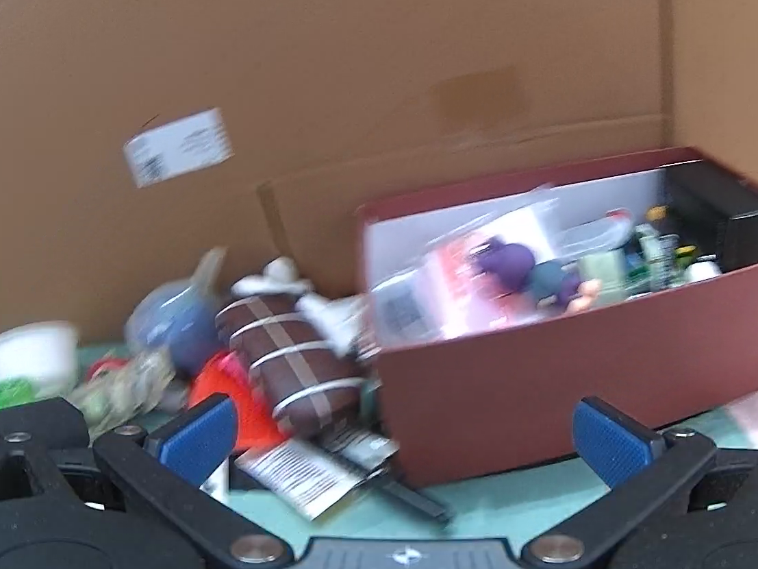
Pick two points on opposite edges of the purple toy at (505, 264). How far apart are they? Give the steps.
Physical size ≈ 2.3 cm
Edges: (495, 278), (522, 245)
Size in pixels = √((522 − 495)² + (278 − 245)²) = 43 px
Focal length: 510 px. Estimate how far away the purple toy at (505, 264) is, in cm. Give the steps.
Depth = focal length × physical size ÷ size in pixels = 510 × 2.3 ÷ 43 = 27.3 cm
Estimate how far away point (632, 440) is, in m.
0.098
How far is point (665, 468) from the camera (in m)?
0.075
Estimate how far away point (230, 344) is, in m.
0.348
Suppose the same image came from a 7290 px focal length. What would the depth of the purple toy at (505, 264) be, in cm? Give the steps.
Depth = focal length × physical size ÷ size in pixels = 7290 × 2.3 ÷ 43 = 389.9 cm
